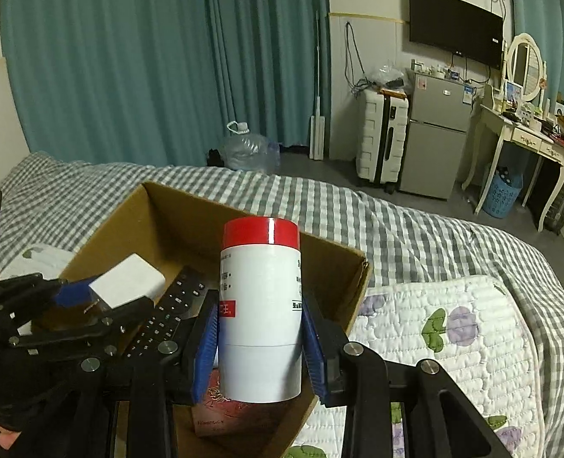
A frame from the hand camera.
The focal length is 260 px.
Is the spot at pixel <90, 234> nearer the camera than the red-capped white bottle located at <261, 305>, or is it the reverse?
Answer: The red-capped white bottle located at <261, 305>.
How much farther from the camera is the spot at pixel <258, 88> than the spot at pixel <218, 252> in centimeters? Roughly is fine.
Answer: My estimate is 160 cm.
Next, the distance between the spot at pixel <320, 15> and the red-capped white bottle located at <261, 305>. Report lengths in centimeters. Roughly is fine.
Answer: Close to 202 cm.
